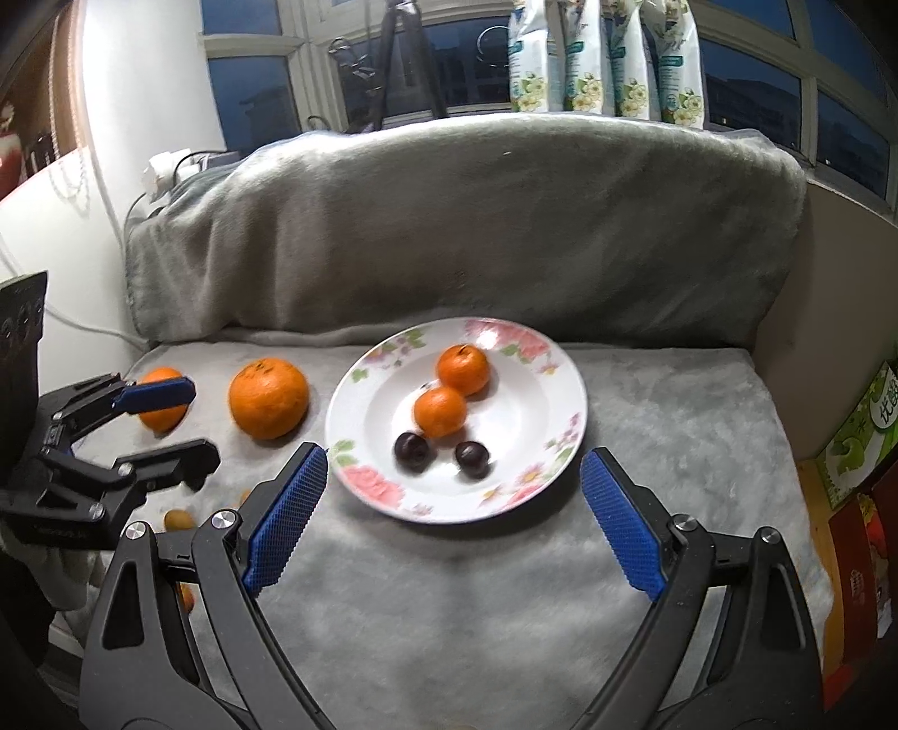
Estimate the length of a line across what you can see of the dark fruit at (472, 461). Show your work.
Real span ≈ 2.3 cm
Edge pixels: (472, 441), (472, 477)
Span in pixels = 477 - 441 = 36 px
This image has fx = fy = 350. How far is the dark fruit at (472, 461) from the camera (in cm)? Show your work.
Depth = focal length × real span / span in pixels = 350 × 2.3 / 36 = 22.4 cm
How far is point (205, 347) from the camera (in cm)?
38.7
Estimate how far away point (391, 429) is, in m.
0.248
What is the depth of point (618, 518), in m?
0.080
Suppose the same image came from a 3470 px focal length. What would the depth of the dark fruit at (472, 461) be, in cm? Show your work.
Depth = focal length × real span / span in pixels = 3470 × 2.3 / 36 = 221.7 cm
